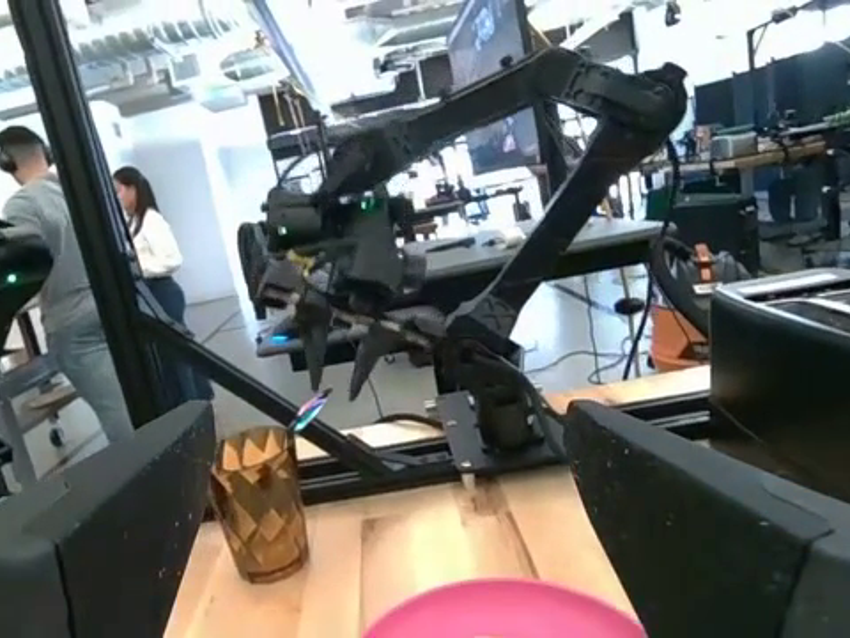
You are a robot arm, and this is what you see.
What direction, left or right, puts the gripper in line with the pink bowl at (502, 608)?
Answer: right
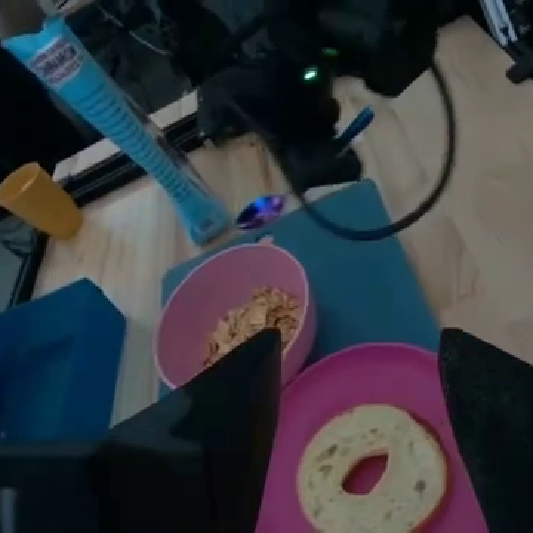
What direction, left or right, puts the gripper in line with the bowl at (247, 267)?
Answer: left
